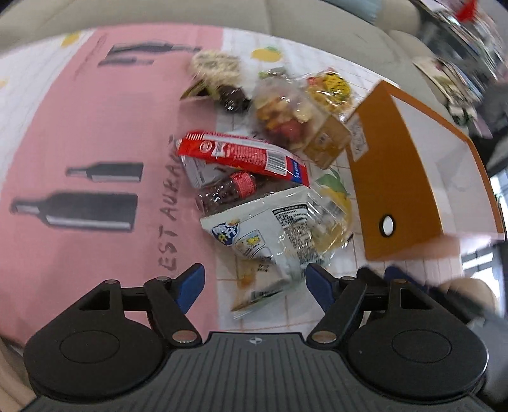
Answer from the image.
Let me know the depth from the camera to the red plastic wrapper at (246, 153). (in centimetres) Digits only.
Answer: 22.9
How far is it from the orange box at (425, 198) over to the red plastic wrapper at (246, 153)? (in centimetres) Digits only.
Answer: 18.4
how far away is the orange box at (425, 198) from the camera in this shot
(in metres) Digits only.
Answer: 0.186
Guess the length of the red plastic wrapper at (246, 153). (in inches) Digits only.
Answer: 5.3
